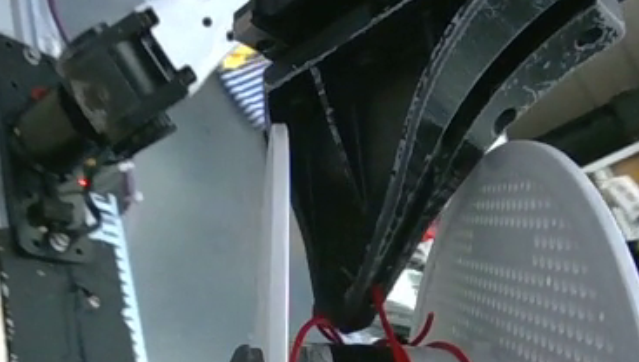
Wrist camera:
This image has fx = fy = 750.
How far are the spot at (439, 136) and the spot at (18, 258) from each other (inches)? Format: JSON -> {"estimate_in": 16.1}
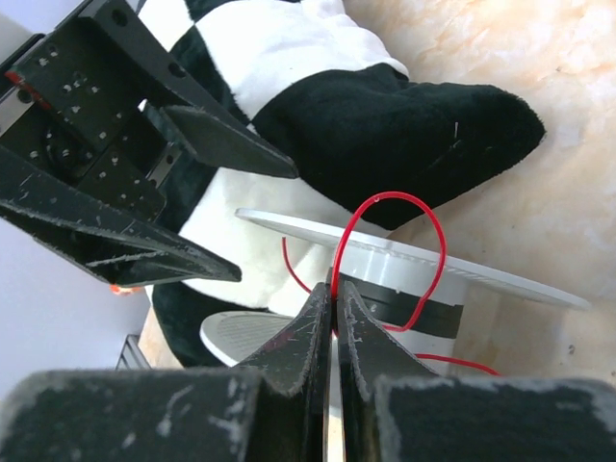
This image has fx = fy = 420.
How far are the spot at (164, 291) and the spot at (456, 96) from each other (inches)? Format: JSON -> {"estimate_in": 11.8}
